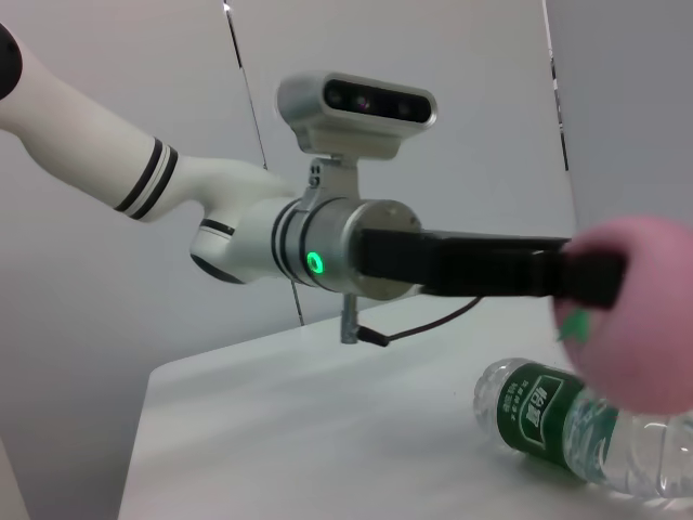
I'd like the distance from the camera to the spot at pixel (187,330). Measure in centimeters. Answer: 84.4
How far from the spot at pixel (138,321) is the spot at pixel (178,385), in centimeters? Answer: 13.5
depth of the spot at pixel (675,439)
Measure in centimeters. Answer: 35.2
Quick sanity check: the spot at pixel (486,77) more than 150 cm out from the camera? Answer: nope
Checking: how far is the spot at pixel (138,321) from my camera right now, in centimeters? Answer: 82.6
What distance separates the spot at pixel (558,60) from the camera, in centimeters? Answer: 85.9
